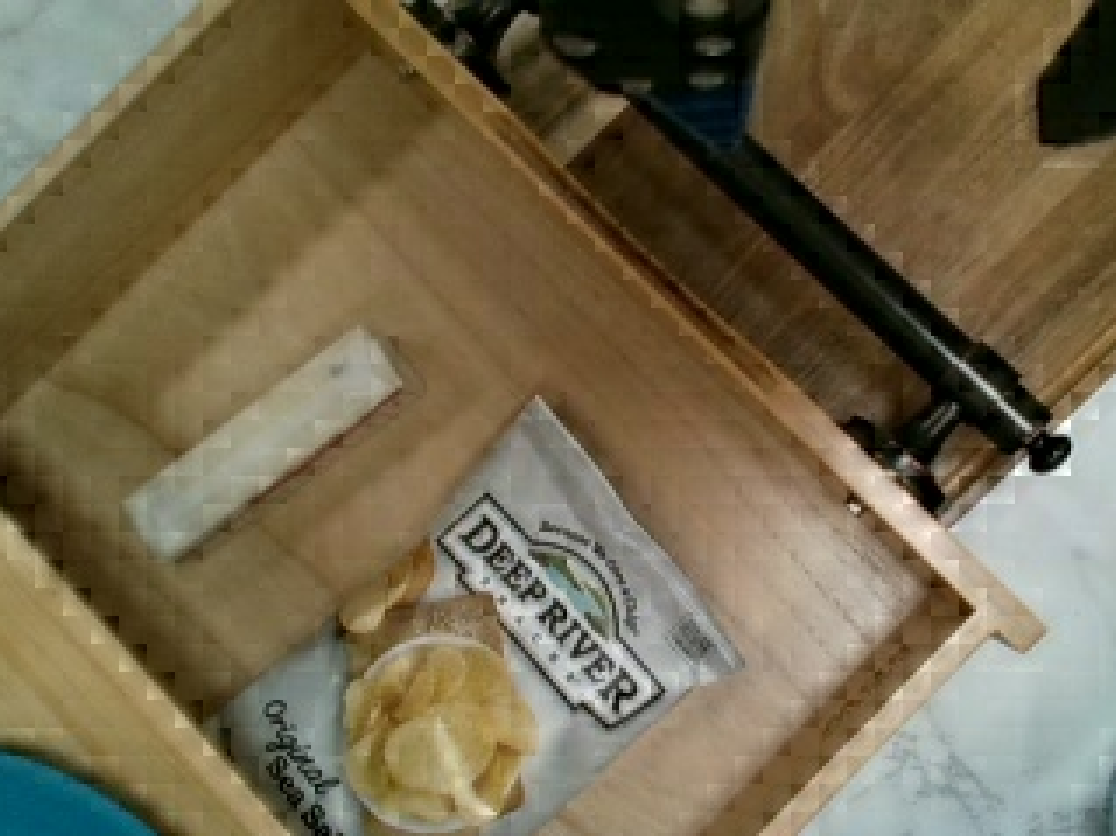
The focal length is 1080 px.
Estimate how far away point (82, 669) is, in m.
0.344
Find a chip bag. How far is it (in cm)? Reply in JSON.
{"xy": [519, 666], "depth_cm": 40.3}
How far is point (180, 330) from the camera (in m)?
0.467
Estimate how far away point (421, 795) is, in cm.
39.7
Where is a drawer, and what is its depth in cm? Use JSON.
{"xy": [502, 330], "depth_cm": 45.4}
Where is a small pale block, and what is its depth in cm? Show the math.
Location: (264, 442)
Endpoints: (139, 536), (386, 352)
Span in pixels = √((386 - 139)² + (536 - 352)²) = 308 px
True span ≈ 11.9 cm
Distance = focal length · true span / span in pixels = 1080 · 11.9 / 308 = 41.7 cm
